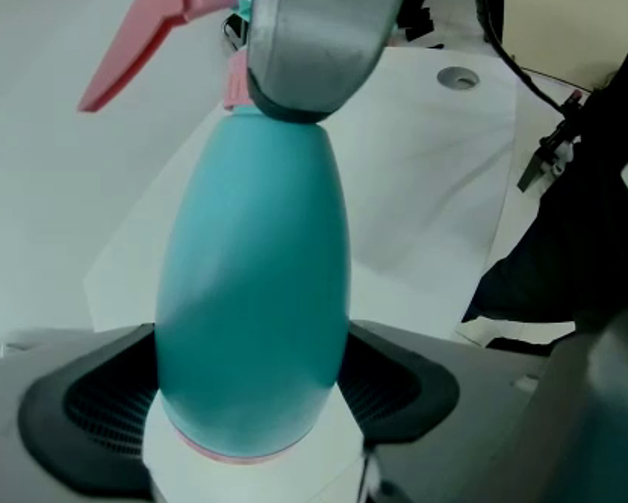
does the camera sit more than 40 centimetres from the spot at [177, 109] Yes
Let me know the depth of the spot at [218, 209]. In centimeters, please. Estimated at 5.5 centimetres.
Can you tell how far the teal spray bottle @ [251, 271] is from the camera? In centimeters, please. Approximately 5.7 centimetres.
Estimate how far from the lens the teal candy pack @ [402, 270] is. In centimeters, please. I don't see the teal candy pack anywhere in the frame.
